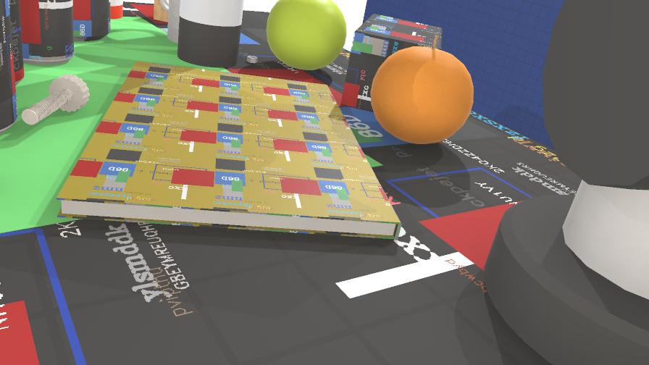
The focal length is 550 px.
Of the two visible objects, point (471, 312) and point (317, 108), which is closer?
point (471, 312)

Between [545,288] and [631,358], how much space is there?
0.122ft

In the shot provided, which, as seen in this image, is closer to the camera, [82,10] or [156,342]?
[156,342]

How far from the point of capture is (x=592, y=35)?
0.711 ft

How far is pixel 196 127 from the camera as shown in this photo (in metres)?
0.361

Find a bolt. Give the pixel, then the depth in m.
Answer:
[61,96], 0.355 m

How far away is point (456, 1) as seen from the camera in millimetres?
814

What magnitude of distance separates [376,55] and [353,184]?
0.613 feet

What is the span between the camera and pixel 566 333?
212mm

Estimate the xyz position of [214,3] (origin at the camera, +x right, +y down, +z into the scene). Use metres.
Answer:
(-0.101, -0.165, 0.506)

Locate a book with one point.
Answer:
(227, 158)

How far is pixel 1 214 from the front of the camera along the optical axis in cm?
25.2

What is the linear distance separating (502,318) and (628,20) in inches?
5.23

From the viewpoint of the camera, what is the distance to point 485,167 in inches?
16.34

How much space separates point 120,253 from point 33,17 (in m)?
0.284

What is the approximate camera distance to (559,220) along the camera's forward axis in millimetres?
268

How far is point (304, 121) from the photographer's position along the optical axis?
1.335 ft

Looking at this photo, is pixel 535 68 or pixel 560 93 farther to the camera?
pixel 535 68

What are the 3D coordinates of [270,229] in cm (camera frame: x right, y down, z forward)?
(-2.8, 2.4, 27.9)
